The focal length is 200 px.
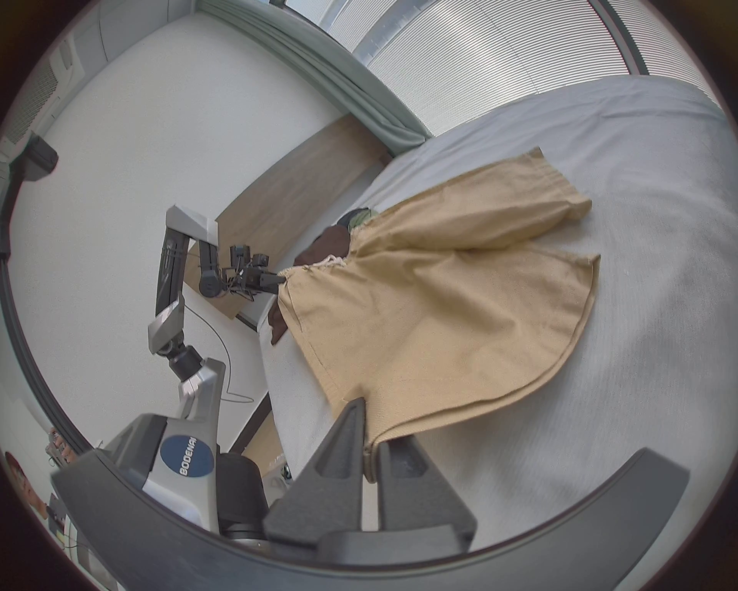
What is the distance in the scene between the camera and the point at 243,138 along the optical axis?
83.6 cm

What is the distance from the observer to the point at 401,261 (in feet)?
0.865

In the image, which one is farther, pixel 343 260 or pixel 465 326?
pixel 343 260

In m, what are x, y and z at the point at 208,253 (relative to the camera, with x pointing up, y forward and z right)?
(0.103, 0.392, -0.379)

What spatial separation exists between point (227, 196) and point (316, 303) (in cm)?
100.4

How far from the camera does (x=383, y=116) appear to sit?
995 millimetres

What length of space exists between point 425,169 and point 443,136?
0.540m

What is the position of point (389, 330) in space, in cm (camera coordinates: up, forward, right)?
(-3.8, 22.1, 2.4)

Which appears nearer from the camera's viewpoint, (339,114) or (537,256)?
(537,256)

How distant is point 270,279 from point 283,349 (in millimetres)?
176

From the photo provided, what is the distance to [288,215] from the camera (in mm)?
994

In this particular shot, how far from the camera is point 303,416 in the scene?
0.828 feet

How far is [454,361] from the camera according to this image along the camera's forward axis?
0.141 meters

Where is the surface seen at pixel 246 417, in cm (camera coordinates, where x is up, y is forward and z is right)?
(-76.6, 103.2, -77.2)

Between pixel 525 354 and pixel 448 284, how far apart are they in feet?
0.320

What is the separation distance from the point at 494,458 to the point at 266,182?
1265 mm

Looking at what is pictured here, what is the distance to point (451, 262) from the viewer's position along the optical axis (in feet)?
0.706

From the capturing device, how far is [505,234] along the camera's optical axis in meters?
0.181

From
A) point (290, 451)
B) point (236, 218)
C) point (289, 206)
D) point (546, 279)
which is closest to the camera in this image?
point (546, 279)

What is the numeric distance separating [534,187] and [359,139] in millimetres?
1362

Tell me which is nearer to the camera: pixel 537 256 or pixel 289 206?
pixel 537 256

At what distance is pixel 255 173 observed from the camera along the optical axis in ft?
2.976

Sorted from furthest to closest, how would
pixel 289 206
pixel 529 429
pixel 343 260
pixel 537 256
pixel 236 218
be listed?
1. pixel 289 206
2. pixel 236 218
3. pixel 343 260
4. pixel 537 256
5. pixel 529 429
